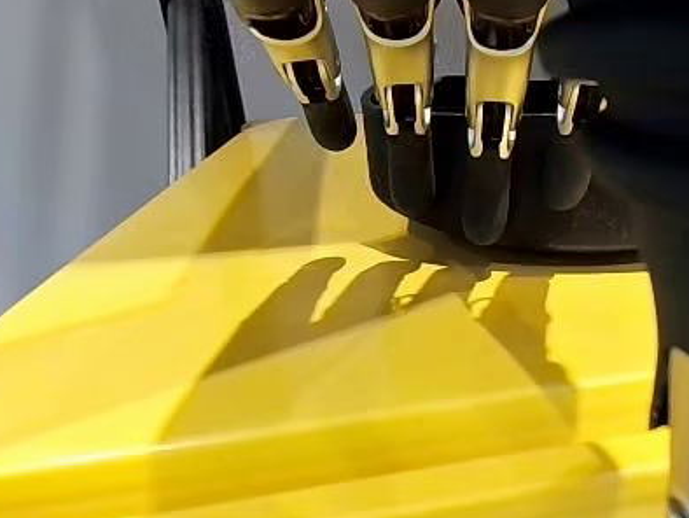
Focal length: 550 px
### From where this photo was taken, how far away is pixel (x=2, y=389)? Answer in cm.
approximately 12.2 centimeters

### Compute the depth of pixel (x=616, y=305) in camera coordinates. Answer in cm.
approximately 13.7 centimeters

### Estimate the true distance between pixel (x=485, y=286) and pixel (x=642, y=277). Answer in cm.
approximately 4.8 centimeters

